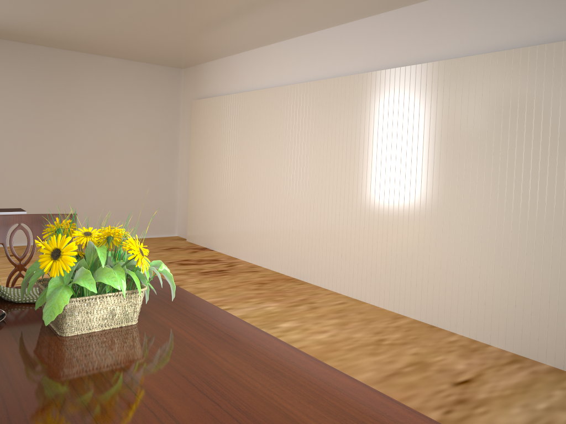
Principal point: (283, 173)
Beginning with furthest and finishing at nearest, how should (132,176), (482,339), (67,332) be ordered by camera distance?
(132,176), (482,339), (67,332)

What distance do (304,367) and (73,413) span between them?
15.9 inches

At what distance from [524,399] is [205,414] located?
2337 millimetres

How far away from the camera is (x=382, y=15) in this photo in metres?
4.13

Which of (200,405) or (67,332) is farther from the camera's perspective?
(67,332)

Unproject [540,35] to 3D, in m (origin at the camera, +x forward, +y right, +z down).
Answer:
(3.09, 1.63, -0.87)

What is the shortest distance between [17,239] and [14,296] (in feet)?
17.6

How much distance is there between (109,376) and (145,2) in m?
3.83

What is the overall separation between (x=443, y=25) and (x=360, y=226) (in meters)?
1.74

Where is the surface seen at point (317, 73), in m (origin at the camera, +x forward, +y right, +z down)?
(4.78, 0.34, -0.97)

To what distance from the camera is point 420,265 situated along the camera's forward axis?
3.69 metres

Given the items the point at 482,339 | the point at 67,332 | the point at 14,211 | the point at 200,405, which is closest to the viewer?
the point at 200,405

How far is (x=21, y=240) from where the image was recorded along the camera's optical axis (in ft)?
19.6

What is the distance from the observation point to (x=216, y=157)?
6178 millimetres

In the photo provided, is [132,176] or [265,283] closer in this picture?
[265,283]

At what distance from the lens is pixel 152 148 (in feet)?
22.7

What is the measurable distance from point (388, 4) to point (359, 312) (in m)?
2.46

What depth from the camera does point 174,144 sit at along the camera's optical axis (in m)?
7.13

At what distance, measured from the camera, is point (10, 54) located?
228 inches

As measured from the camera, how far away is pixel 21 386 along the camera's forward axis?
0.80 metres

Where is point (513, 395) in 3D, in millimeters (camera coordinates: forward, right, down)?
(2527, 1191, 1150)

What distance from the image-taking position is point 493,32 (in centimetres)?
334

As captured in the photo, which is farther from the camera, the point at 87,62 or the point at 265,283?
the point at 87,62
